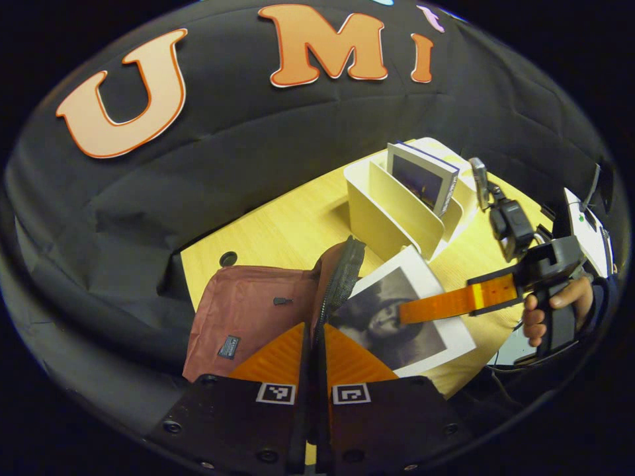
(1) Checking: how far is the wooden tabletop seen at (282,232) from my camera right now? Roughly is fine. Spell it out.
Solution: five hundred ninety-four millimetres
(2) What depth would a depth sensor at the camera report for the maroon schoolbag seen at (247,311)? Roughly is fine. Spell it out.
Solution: three hundred forty-three millimetres
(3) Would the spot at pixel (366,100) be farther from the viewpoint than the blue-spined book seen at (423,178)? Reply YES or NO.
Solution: YES
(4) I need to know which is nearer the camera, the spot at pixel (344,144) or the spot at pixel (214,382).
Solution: the spot at pixel (214,382)
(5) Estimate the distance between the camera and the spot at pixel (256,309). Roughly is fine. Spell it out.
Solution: three hundred forty-eight millimetres
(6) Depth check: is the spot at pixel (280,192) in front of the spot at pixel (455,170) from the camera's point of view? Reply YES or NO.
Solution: NO
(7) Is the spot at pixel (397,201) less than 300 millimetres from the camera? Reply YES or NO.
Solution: NO
